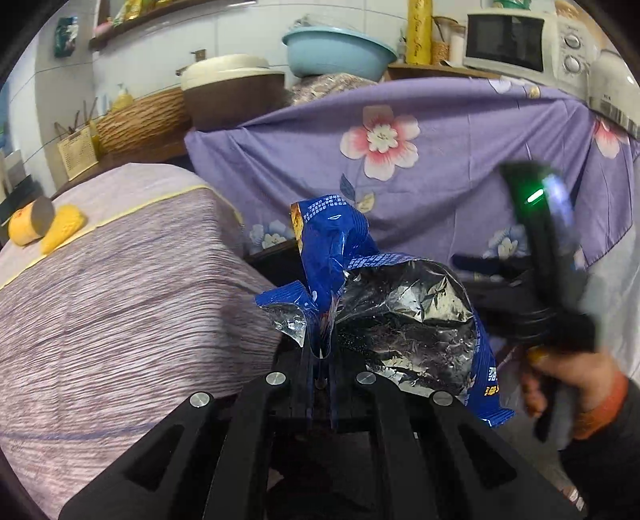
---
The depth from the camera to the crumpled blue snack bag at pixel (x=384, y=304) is 0.099 m.
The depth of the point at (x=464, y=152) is 0.358 m.
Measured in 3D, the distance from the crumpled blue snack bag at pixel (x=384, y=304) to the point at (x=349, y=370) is 0.031 m.
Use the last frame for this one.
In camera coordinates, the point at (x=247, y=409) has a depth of 0.061 m.
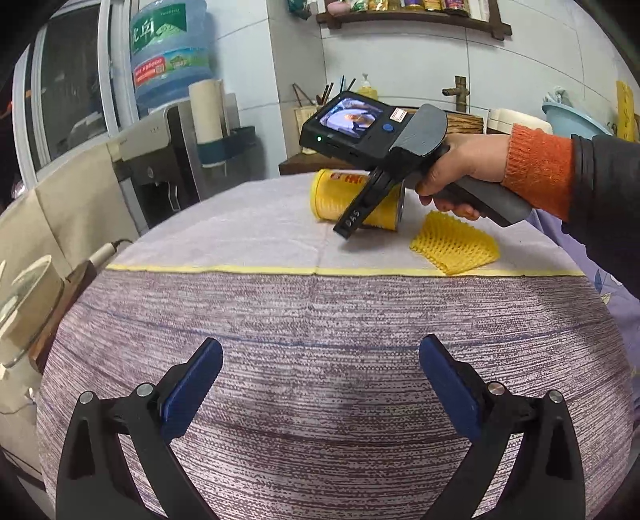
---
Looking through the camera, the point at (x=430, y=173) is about 0.184 m away.
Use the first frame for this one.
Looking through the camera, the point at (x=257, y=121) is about 0.446 m away.
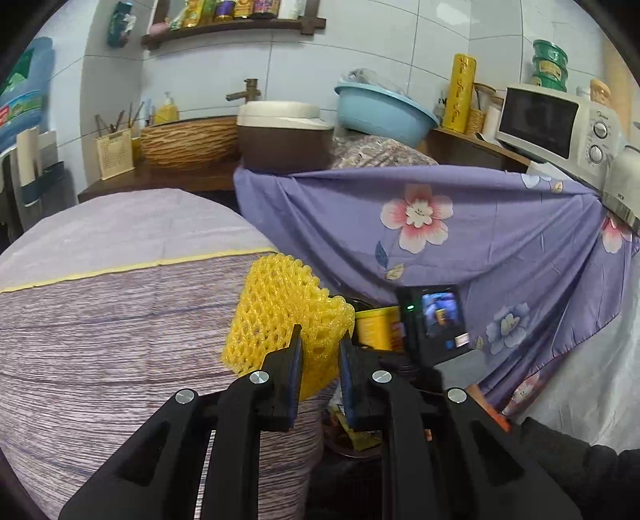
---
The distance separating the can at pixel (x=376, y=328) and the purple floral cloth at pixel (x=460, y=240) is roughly 0.302 m.
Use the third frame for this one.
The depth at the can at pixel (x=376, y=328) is 0.312 m.
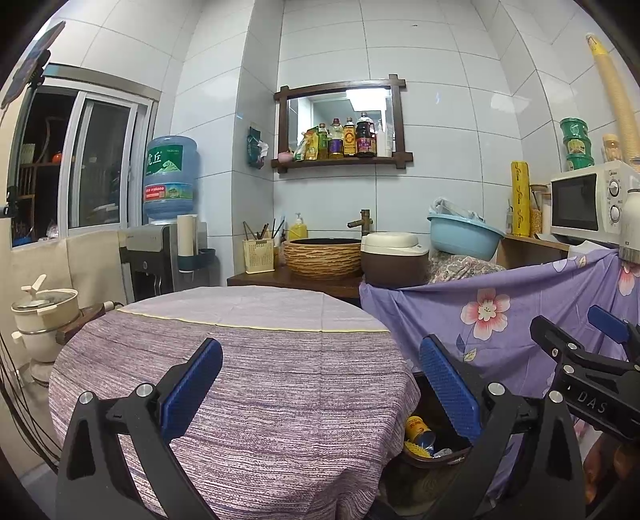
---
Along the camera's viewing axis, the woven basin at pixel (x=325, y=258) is 0.908 m out.
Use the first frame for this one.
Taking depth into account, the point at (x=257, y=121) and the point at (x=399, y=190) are 0.333 m apart.
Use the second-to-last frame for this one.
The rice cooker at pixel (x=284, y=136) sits 0.482 m from the camera.
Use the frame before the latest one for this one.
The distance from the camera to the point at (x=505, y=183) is 0.359 m.
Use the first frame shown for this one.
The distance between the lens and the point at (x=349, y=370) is 0.083 m.
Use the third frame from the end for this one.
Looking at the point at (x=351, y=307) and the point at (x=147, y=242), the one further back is the point at (x=147, y=242).
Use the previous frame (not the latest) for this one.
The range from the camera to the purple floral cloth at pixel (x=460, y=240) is 0.461 m.
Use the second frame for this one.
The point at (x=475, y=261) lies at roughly 0.233 m from the camera.
